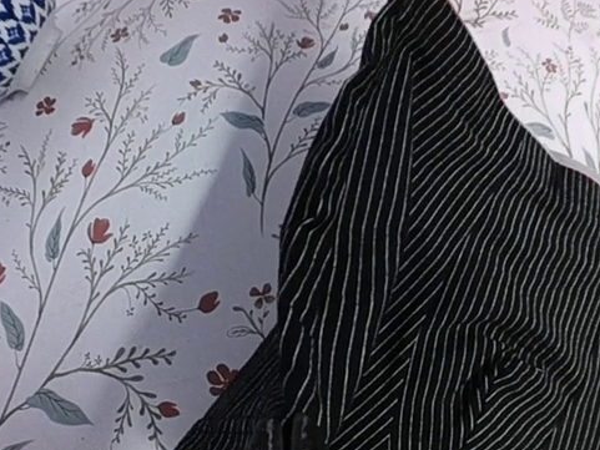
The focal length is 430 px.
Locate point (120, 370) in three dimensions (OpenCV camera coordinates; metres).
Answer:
(-0.088, 0.073, 0.189)

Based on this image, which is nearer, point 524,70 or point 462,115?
point 462,115

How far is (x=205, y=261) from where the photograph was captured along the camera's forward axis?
0.210m

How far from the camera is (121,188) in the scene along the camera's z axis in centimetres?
22.4

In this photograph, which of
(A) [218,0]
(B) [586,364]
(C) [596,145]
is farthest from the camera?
(A) [218,0]

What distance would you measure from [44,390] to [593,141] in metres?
0.369

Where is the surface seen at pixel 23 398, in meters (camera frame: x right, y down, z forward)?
(-0.147, 0.093, 0.181)

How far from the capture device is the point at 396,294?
0.197 meters

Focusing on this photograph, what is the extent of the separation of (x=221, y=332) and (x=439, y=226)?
120 millimetres

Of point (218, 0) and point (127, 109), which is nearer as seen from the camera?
point (127, 109)

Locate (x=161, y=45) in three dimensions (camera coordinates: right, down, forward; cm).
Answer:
(-9.4, -12.2, 26.1)

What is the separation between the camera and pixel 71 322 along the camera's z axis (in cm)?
19.7

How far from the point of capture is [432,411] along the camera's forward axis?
18.0cm

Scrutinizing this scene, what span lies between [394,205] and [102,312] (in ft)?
0.513

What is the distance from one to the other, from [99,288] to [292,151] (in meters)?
0.128

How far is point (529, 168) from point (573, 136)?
0.199ft

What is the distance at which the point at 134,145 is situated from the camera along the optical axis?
0.765 feet

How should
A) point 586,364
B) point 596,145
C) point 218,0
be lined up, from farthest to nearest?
point 218,0
point 596,145
point 586,364

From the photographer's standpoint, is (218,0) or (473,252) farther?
(218,0)

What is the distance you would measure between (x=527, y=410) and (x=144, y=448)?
188mm

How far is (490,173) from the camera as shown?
0.218m

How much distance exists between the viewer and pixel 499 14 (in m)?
0.280

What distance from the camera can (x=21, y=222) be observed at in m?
0.216
